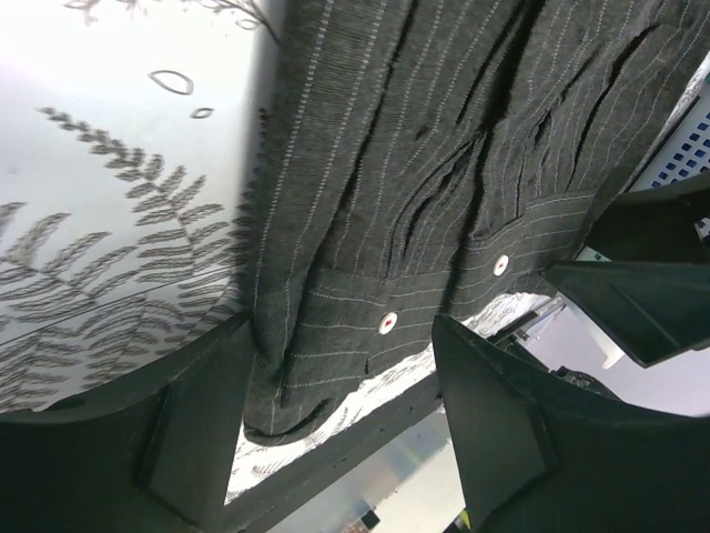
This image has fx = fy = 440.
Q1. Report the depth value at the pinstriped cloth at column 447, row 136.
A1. around 0.144 meters

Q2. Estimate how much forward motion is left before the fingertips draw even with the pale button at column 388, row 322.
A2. around 0.028 meters

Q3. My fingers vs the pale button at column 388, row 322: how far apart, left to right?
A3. 0.021 meters to the right

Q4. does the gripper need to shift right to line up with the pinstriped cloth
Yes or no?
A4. yes

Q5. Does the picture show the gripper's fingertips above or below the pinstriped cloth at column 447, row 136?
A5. below

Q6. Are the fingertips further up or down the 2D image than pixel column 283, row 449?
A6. up

